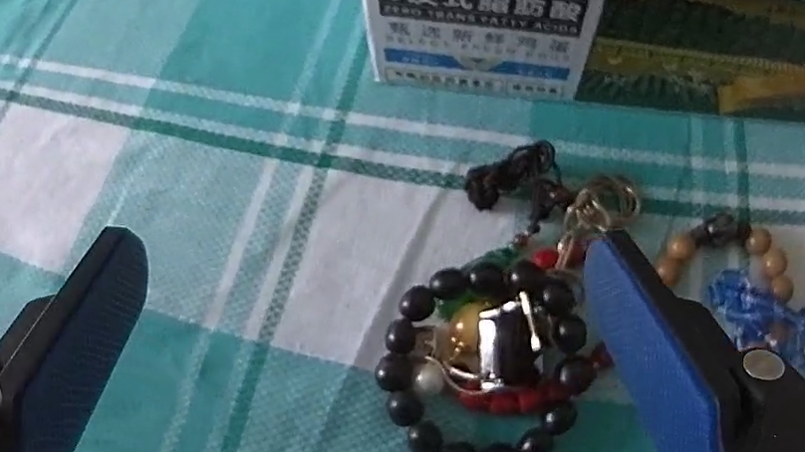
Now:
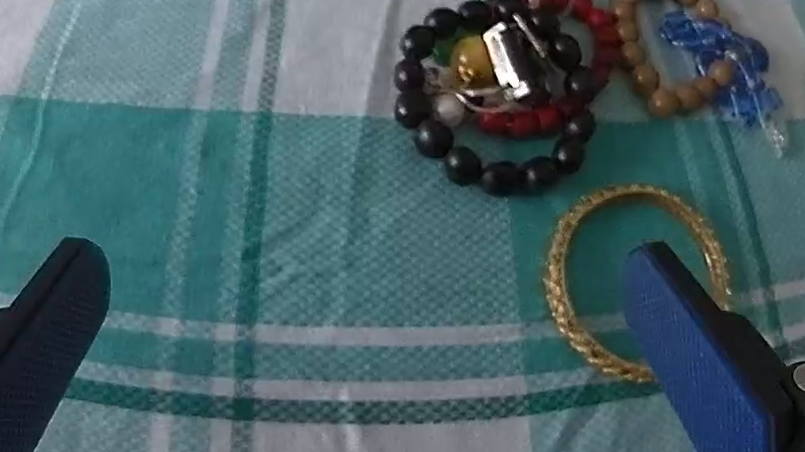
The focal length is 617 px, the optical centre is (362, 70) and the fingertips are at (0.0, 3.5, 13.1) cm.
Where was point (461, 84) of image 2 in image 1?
[450, 354]
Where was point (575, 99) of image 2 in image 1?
[562, 388]
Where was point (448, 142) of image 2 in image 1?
[417, 414]
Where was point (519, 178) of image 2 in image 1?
out of view
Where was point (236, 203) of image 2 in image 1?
[220, 423]
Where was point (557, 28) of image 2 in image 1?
[568, 308]
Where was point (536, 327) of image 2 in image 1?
out of view
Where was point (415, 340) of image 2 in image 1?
out of view
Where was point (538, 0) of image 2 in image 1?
[567, 259]
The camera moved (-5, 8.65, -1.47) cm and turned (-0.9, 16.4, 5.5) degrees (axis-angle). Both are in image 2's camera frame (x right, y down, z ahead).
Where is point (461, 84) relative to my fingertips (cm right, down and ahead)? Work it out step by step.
In image 1: (450, 354)
Lens distortion: too large to triangulate
Depth by eye ~ 20.5 cm
Right of the camera = (x - centre x) * depth / focal length = (461 - 362) * 20.5 / 617 = 3.3 cm
Down from the camera = (y - centre y) * depth / focal length = (84 - 70) * 20.5 / 617 = 0.5 cm
From the fingertips = (right, down, depth) - fingertips = (3.3, 0.5, 20.5) - (0.0, 3.5, 13.1) = (3.3, -3.0, 7.4) cm
Is that point where the fingertips would close? no
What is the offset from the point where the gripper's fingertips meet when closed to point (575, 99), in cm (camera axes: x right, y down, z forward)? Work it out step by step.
In image 1: (562, 388)
Lens distortion: too large to triangulate
Depth by eye ~ 20.1 cm
Right of the camera ~ 7.2 cm
Down from the camera ~ 1.0 cm
From the fingertips = (right, down, depth) - fingertips = (7.2, 1.0, 20.1) - (0.0, 3.5, 13.1) = (7.2, -2.5, 7.0) cm
Is that point where the fingertips would close? no
